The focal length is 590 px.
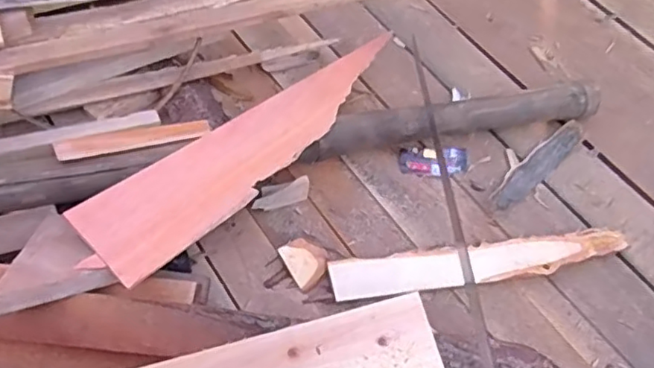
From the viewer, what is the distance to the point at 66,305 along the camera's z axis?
67.8 cm

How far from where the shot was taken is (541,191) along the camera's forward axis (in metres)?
0.971

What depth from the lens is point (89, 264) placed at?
69.6 cm

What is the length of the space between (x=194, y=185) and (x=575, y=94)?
653 mm

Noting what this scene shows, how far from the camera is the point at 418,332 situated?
65.8cm

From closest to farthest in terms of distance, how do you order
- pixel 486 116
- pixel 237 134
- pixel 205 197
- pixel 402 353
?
pixel 402 353 < pixel 205 197 < pixel 237 134 < pixel 486 116

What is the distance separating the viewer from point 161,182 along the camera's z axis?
2.612ft

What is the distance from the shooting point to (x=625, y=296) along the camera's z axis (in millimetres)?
874

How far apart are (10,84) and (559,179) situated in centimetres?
85.5

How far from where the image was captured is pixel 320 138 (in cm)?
88.8

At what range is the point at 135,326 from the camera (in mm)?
683

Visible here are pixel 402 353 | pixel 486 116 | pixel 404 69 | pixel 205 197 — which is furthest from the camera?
pixel 404 69

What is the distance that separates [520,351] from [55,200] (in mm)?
651

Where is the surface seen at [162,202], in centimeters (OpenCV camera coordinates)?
(-21.6, 2.5, 77.6)

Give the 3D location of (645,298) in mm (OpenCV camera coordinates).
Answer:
(471, 169, 872)

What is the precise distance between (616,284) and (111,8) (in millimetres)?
886

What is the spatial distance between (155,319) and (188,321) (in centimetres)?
4.0

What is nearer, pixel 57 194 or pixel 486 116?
pixel 57 194

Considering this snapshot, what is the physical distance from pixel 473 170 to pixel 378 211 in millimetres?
186

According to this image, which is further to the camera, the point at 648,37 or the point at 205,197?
the point at 648,37

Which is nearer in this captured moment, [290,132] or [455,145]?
[290,132]

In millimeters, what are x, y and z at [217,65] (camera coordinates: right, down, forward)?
(-183, -199, 989)

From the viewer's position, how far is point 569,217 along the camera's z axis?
3.108 ft
